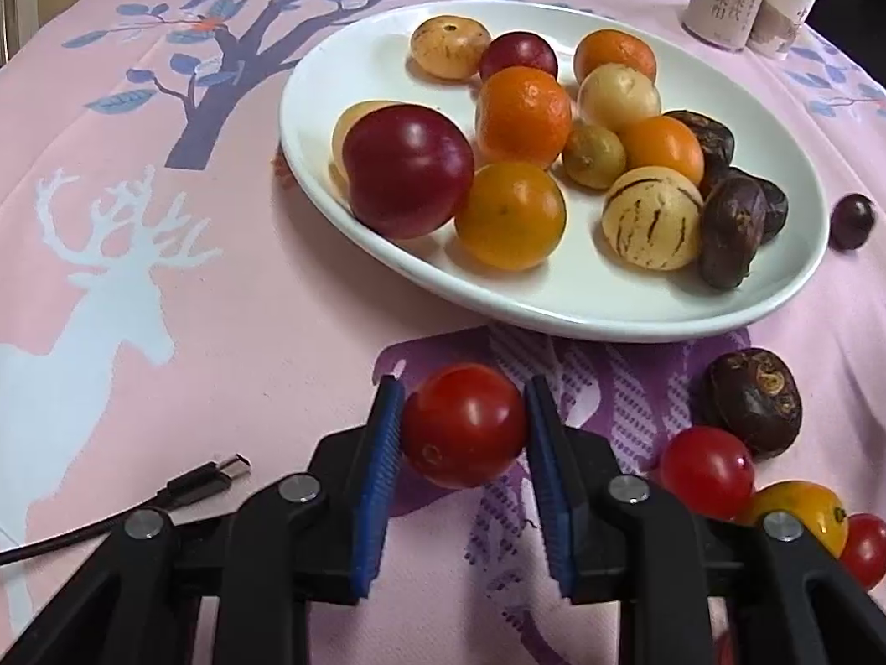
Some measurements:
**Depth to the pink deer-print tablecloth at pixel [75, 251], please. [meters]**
I'd say 0.172 meters.

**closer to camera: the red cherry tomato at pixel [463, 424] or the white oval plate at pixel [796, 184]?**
The red cherry tomato is closer to the camera.

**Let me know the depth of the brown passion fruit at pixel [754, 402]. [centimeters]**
Depth: 14.3 centimeters.

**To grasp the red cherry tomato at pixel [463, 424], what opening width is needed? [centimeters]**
That'd be about 2.7 centimeters.

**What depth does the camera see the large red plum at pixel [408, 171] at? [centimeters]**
The depth is 14.5 centimeters.

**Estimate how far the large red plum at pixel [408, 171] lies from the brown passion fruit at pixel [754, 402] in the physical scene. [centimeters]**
roughly 13.0 centimeters

